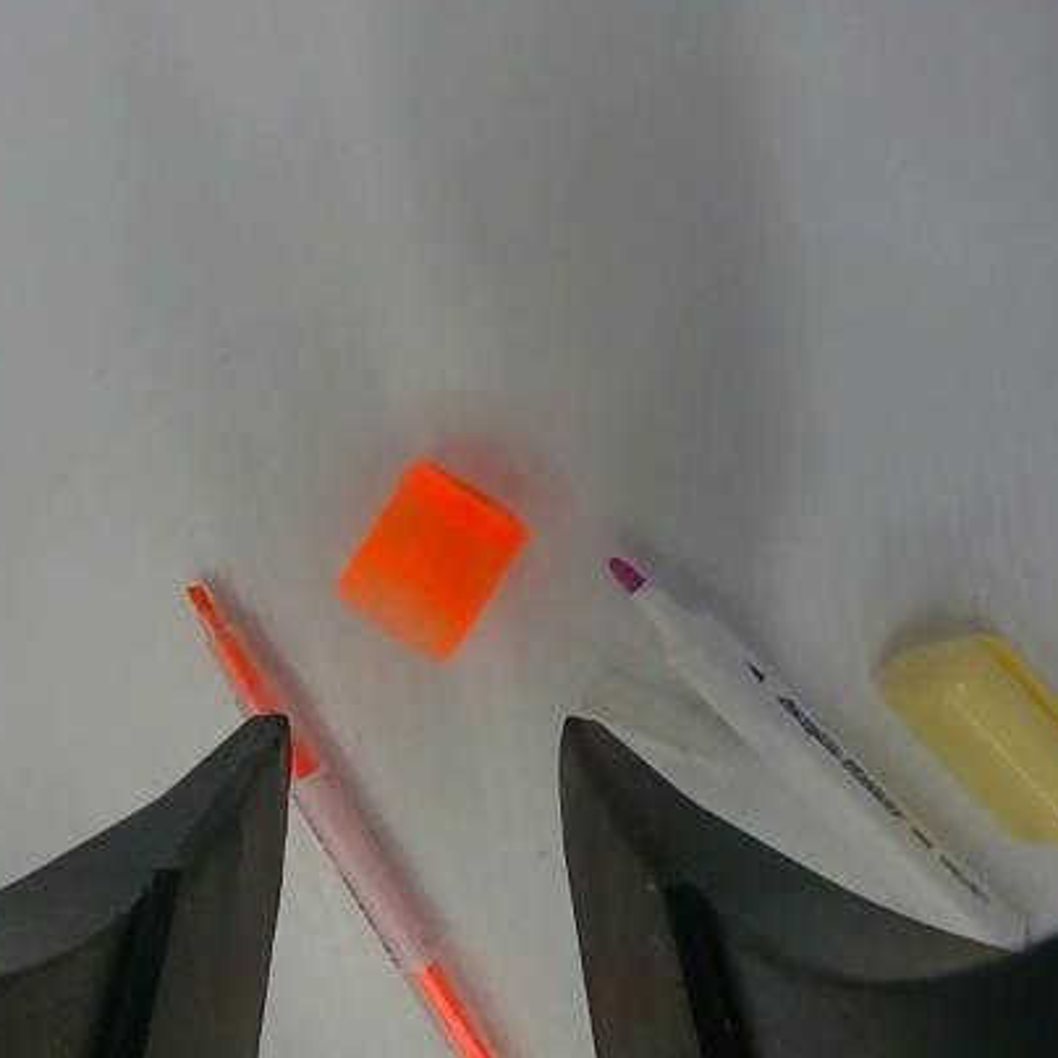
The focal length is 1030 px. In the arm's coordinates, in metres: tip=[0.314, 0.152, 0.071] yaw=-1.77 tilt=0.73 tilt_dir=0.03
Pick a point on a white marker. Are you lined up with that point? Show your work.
White marker: pixel (718, 666)
Going straight down, the gripper lands at: (485, 657)
Error right in the picture ≈ 0.046 m
Error up in the picture ≈ 0.001 m
Picture right, in the arm's axes = (cos(yaw), sin(yaw)) = (cos(-1.77), sin(-1.77)) = (-0.198, -0.980)
Picture up, in the arm's axes = (-sin(yaw), cos(yaw)) = (0.980, -0.198)
Move = error right · picture right + error up · picture up = 0.046 · (-0.198, -0.980) + 0.001 · (0.980, -0.198) = (-0.008, -0.045) m
Goal = tip + move = (0.314, 0.152) + (-0.008, -0.045) = (0.306, 0.107) m
Distance to move = √((-0.008)² + (-0.045)²) = 0.046 m
Lined up (within 0.02 m)? 0.046 ≥ 0.02, so no
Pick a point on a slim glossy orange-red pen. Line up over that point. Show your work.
Slim glossy orange-red pen: pixel (367, 873)
Going straight down, the gripper lands at: (485, 657)
Error right in the picture ≈ -0.024 m
Error up in the picture ≈ -0.047 m
Picture right, in the arm's axes = (cos(yaw), sin(yaw)) = (cos(-1.77), sin(-1.77)) = (-0.198, -0.980)
Picture up, in the arm's axes = (-sin(yaw), cos(yaw)) = (0.980, -0.198)
Move = error right · picture right + error up · picture up = -0.024 · (-0.198, -0.980) + (-0.047) · (0.980, -0.198) = (-0.041, 0.033) m
Goal = tip + move = (0.314, 0.152) + (-0.041, 0.033) = (0.273, 0.185) m
Distance to move = √((-0.041)² + 0.033²) = 0.053 m
Already lined up (within 0.02 m)? 0.053 ≥ 0.02, so no
